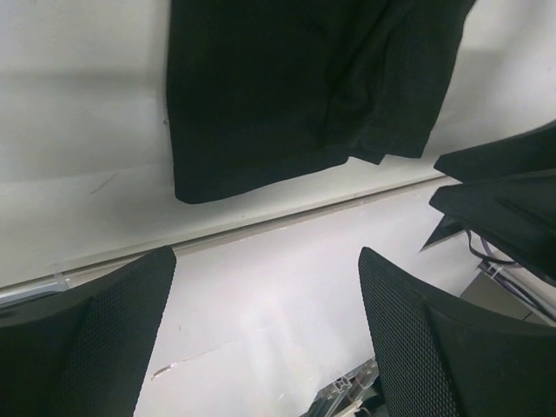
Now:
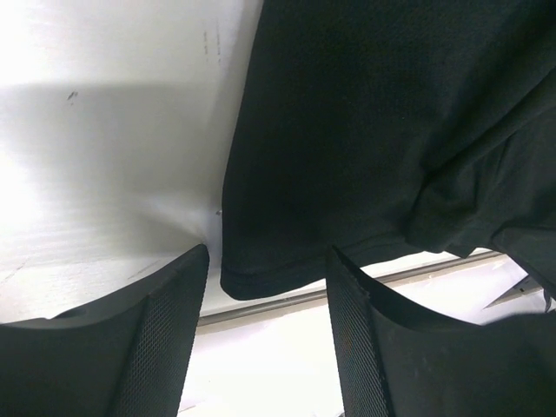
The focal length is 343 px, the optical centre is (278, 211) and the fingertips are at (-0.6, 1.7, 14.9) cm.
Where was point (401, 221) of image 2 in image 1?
[318, 134]
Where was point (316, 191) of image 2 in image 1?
[244, 98]
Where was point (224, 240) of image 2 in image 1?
[174, 153]
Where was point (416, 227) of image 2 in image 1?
[330, 137]
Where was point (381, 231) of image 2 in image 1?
[303, 144]
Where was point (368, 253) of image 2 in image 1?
[295, 164]
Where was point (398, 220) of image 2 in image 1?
[315, 132]
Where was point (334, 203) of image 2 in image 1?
[260, 112]
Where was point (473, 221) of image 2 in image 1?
[373, 126]
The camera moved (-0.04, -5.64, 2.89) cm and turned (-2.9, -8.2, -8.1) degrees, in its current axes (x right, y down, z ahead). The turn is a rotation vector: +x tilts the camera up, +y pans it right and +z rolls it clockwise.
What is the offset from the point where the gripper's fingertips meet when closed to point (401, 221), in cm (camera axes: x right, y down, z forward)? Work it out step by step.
Same point in image 1: (318, 134)
Lens distortion: small
Without the rotation = (318, 134) rotated by (2.9, 8.2, 8.1) degrees = (382, 123)
Shift in y = 123 - 221 = -98 px
Pixels from centre = 123 - 211 = -88 px
Depth = (focal length × move down - pixels from centre × move ahead) / shift = (343 × (-5.64) - (-88) × 2.89) / (-98) = (-1934.52 - (-254.32)) / (-98) = -1680.2 / (-98) = 17.1 cm
Right of the camera = (x - centre x) × depth / focal length = (401 - 278) × 17.1 / 343 = 6.1 cm
Down from the camera = (y - centre y) × depth / focal length = (221 - 211) × 17.1 / 343 = 0.5 cm
From the fingertips = (right, down, depth) - fingertips = (6.1, 0.5, 17.1) - (-0.6, 1.7, 14.9) = (6.7, -1.2, 2.2) cm
Between the fingers? no
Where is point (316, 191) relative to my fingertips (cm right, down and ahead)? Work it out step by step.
Same point in image 1: (244, 98)
Lens distortion: small
Without the rotation = (244, 98) rotated by (2.9, 8.2, 8.1) degrees = (311, 78)
Shift in y = 78 - 191 = -113 px
Pixels from centre = 78 - 211 = -133 px
Depth = (focal length × move down - pixels from centre × move ahead) / shift = (343 × (-5.64) - (-133) × 2.89) / (-113) = (-1934.52 - (-384.37)) / (-113) = -1550.15 / (-113) = 13.7 cm
Right of the camera = (x - centre x) × depth / focal length = (316 - 278) × 13.7 / 343 = 1.5 cm
Down from the camera = (y - centre y) × depth / focal length = (191 - 211) × 13.7 / 343 = -0.8 cm
From the fingertips = (right, down, depth) - fingertips = (1.5, -0.8, 13.7) - (-0.6, 1.7, 14.9) = (2.1, -2.5, -1.2) cm
Between the fingers? no
